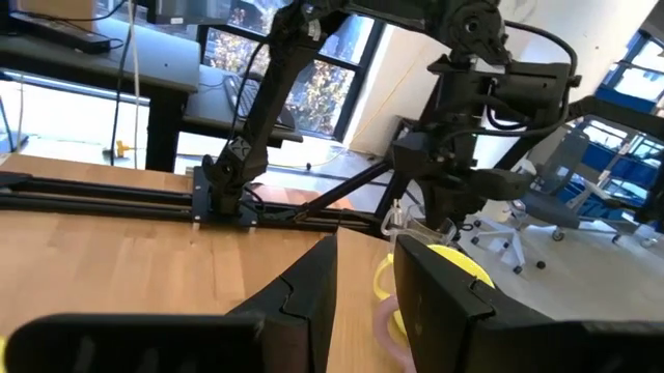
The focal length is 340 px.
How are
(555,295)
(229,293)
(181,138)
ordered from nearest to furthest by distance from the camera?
(229,293), (181,138), (555,295)

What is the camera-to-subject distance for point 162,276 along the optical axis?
0.518 meters

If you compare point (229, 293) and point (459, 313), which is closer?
point (459, 313)

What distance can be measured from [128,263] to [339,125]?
10.856 ft

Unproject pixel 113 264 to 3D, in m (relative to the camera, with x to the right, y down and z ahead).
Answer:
(-0.337, 0.114, 0.507)

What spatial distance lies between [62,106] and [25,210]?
2414 millimetres

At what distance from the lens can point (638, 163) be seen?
3.141 m

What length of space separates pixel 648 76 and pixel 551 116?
4.736m

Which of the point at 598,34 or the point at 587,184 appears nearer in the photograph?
the point at 598,34

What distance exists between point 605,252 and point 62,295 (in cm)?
467.5

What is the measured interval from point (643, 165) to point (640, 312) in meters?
1.376

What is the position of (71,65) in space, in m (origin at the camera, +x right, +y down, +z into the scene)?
(-0.622, -0.292, 0.783)

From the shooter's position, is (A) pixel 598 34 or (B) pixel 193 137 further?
(A) pixel 598 34

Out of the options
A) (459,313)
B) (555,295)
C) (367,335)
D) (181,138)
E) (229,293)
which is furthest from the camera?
(555,295)

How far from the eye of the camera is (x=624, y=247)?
13.182 ft

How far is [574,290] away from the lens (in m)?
2.681

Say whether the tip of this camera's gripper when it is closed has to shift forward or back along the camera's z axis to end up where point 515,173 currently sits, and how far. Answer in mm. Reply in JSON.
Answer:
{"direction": "forward", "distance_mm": 273}

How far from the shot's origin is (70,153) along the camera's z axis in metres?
1.938

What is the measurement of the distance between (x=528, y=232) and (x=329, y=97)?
8.152 feet

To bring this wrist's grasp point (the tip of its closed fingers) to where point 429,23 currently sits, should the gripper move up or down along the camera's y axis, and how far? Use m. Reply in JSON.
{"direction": "up", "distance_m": 0.223}

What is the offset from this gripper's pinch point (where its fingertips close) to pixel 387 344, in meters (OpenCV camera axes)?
(0.041, 0.132, 0.216)

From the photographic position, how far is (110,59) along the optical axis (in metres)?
0.850

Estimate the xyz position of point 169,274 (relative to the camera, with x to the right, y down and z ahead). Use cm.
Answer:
(-26.1, 13.3, 52.6)

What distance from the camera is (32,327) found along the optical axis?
35 millimetres

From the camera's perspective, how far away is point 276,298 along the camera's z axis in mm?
63

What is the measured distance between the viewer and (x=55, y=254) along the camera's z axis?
0.488 metres

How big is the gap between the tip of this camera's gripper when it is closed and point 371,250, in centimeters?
40.8
